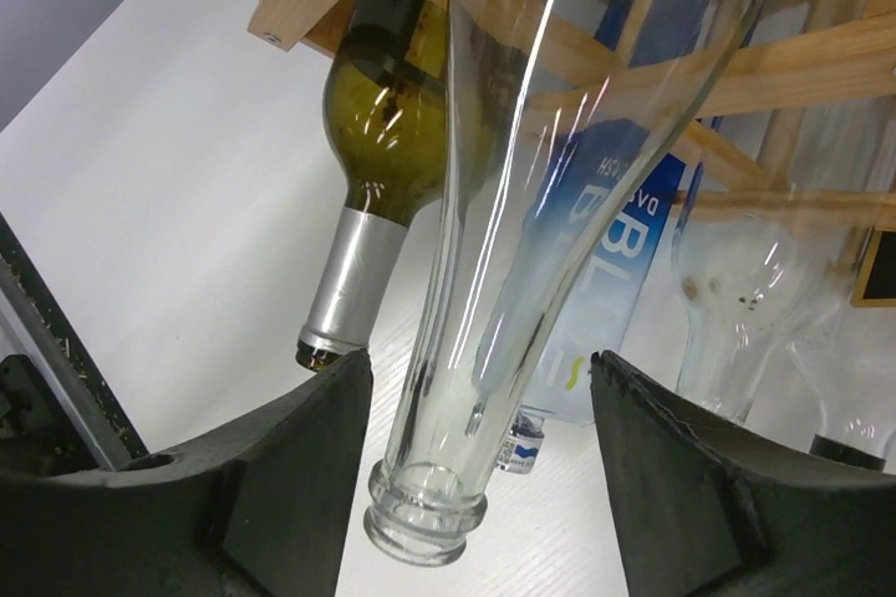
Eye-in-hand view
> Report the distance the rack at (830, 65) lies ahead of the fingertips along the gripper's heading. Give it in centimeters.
~4.3cm.
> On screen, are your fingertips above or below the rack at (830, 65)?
Below.
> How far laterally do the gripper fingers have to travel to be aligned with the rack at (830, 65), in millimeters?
84mm right.
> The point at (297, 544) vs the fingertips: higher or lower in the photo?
Lower.
